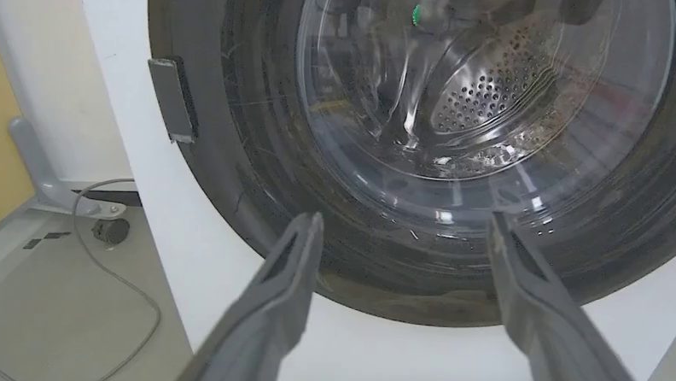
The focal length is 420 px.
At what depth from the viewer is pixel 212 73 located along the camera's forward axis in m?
0.321

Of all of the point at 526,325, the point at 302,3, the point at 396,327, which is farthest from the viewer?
the point at 396,327

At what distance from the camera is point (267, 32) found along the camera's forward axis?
1.061 ft

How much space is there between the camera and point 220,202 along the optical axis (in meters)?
0.373

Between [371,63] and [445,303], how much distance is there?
0.242 metres

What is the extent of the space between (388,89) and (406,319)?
9.16 inches

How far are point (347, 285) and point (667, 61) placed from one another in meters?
0.350

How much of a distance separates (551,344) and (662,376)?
0.765m

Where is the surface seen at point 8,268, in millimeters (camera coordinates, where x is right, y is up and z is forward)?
(-672, -161, 951)

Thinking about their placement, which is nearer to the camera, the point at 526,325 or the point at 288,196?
the point at 526,325

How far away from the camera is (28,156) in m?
0.979

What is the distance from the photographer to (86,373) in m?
0.703

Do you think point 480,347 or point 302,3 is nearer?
point 302,3

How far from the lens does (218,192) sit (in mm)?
368

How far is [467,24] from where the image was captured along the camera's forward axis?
346 millimetres

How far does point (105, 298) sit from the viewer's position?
0.848m

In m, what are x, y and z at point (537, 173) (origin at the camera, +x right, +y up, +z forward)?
(0.200, 0.017, 0.396)
